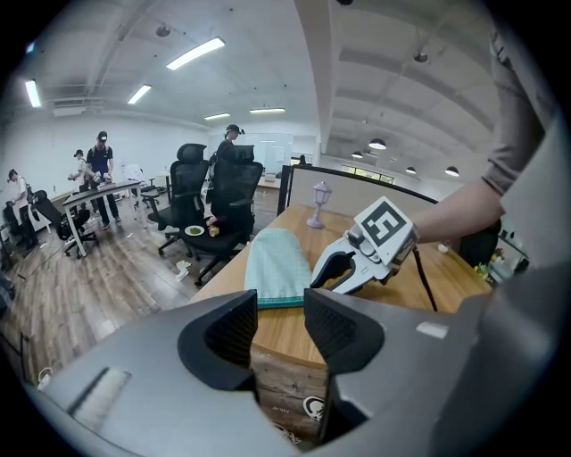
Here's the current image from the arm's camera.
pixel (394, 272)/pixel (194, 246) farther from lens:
pixel (194, 246)
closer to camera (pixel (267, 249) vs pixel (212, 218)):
pixel (267, 249)
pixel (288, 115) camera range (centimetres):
434.5
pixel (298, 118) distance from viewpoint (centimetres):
432.1
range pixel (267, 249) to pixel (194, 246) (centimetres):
90.2
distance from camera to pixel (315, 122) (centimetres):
425.5
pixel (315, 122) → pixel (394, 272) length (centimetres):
580.0
